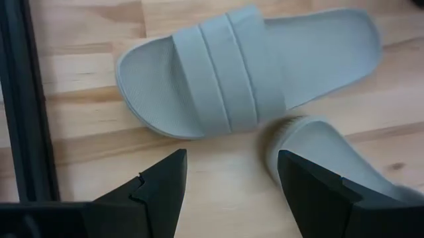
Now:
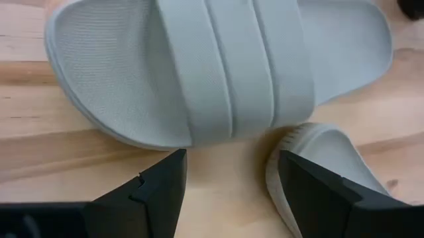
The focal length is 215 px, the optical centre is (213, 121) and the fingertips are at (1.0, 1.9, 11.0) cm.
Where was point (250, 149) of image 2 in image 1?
[255, 136]
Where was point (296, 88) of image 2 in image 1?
[268, 95]
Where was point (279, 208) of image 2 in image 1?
[278, 184]
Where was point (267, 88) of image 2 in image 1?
[249, 97]
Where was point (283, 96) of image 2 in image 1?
[260, 103]
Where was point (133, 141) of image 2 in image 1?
[168, 133]
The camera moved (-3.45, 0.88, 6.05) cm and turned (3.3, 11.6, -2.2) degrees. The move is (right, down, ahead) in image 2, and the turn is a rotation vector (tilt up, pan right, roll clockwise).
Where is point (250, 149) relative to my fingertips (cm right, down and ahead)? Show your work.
In image 1: (255, 136)
Lens distortion: small
Corrected for the turn = (255, 136) rotated by (-3.3, -11.6, 2.2) degrees = (210, 149)
Disparity in x = 210 − 250 = -40 px
Pixels from centre = 210 − 213 = -3 px
Depth = (focal length × move right − pixels from centre × move ahead) / disparity = (215 × (-3.45) − (-3) × 6.05) / (-40) = (-741.75 − (-18.15)) / (-40) = -723.6 / (-40) = 18.1 cm
Right of the camera = (x − centre x) × depth / focal length = (250 − 213) × 18.1 / 215 = 3.1 cm
Down from the camera = (y − centre y) × depth / focal length = (149 − 121) × 18.1 / 215 = 2.4 cm
Offset = (right, down, depth) − fingertips = (3.1, 2.4, 18.1) − (1.0, 1.9, 11.0) = (2.1, 0.5, 7.1) cm
Would the fingertips close on that exact spot? no
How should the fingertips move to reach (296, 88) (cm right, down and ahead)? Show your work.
In image 1: (268, 95)
Lens distortion: small
Corrected for the turn = (268, 95) rotated by (-3.3, -11.6, 2.2) degrees = (224, 109)
Disparity in x = 224 − 296 = -72 px
Pixels from centre = 224 − 213 = 11 px
Depth = (focal length × move right − pixels from centre × move ahead) / disparity = (215 × (-3.45) − 11 × 6.05) / (-72) = (-741.75 − 66.55) / (-72) = -808.3 / (-72) = 11.2 cm
Right of the camera = (x − centre x) × depth / focal length = (296 − 213) × 11.2 / 215 = 4.3 cm
Down from the camera = (y − centre y) × depth / focal length = (88 − 121) × 11.2 / 215 = -1.7 cm
Offset = (right, down, depth) − fingertips = (4.3, -1.7, 11.2) − (1.0, 1.9, 11.0) = (3.3, -3.6, 0.2) cm
Would the fingertips close on that exact spot? no
